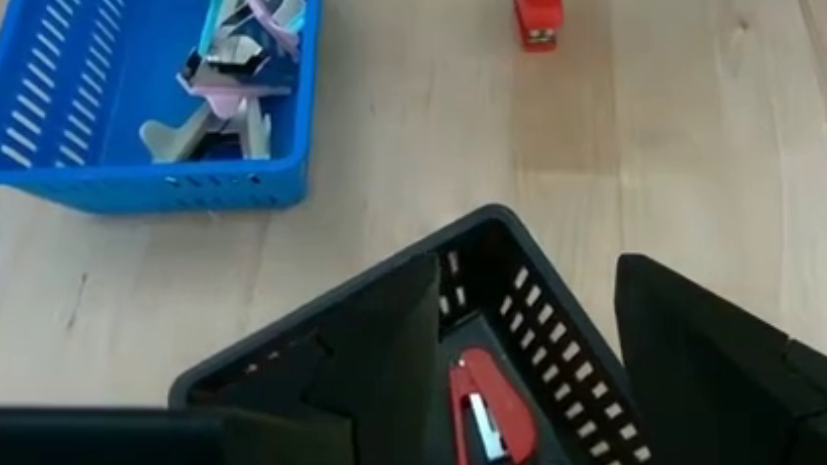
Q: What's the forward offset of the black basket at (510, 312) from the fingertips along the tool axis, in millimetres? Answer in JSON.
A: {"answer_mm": 104}
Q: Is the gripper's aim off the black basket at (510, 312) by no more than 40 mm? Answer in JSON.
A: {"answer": false}
